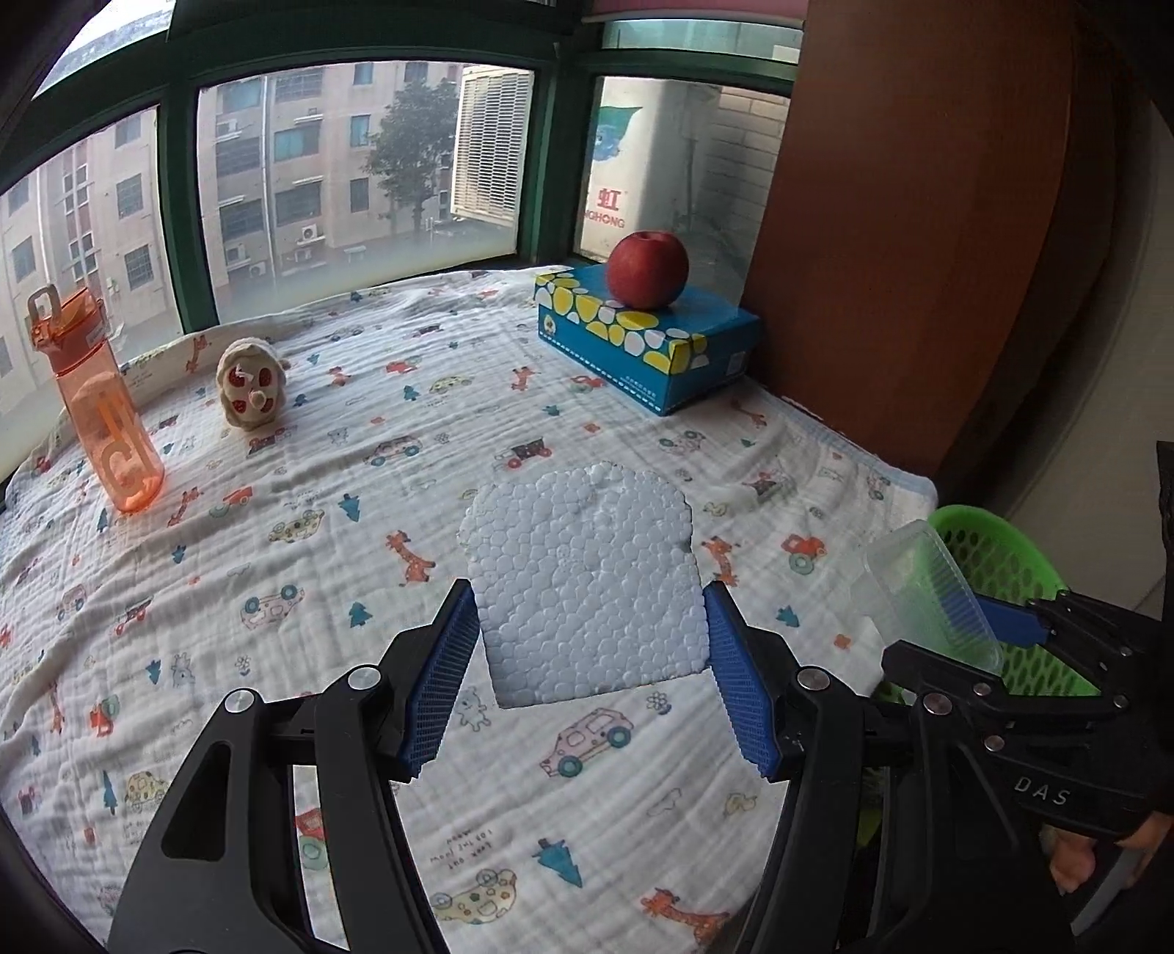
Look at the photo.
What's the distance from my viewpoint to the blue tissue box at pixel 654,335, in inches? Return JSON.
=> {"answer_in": 15.8}
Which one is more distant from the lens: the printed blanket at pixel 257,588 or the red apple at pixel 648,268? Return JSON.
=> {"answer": "red apple"}
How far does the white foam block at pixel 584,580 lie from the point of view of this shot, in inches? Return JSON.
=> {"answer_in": 4.4}
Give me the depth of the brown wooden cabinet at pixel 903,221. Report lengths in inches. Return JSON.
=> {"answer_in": 12.2}
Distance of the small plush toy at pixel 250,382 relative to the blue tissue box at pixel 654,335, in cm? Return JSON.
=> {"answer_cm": 38.9}
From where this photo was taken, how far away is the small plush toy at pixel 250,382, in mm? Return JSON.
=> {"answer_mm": 333}
